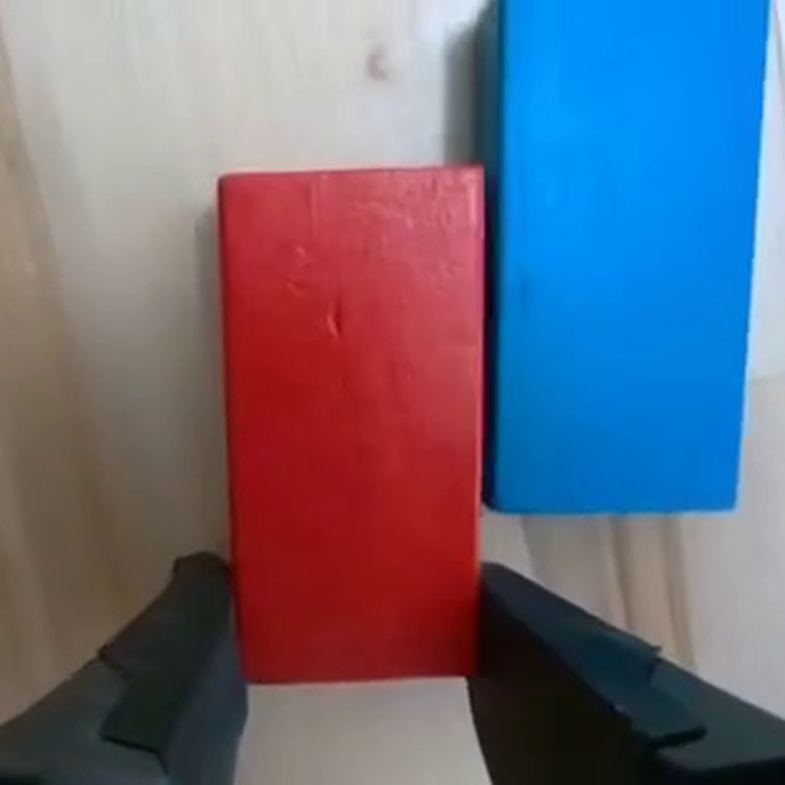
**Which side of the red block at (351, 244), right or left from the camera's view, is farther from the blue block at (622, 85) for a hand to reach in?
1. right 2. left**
2

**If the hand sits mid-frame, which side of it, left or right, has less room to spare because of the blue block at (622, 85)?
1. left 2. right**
2

